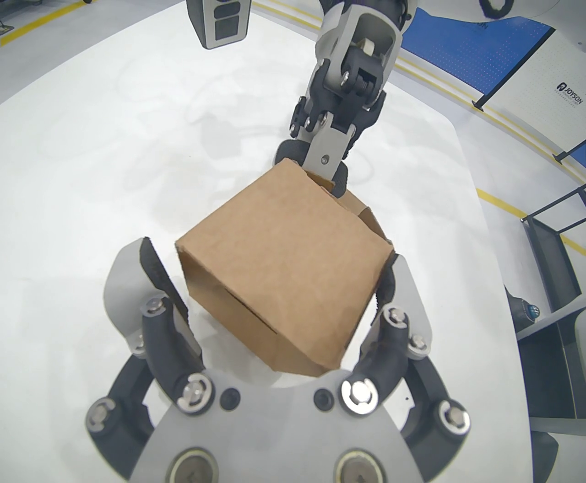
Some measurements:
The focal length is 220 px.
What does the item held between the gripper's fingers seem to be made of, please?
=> Brown cardboard
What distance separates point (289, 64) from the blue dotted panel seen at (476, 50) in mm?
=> My estimate is 3059 millimeters.
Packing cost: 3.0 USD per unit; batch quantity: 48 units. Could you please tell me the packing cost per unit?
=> 3.0 USD per unit
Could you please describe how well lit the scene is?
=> The scene is brightly and fairly evenly lit.
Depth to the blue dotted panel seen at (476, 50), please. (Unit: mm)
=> Estimated at 1964 millimeters.
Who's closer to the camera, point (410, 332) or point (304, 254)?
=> It's point (410, 332).
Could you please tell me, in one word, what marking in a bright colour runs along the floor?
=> Stripes
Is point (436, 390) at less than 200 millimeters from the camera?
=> yes
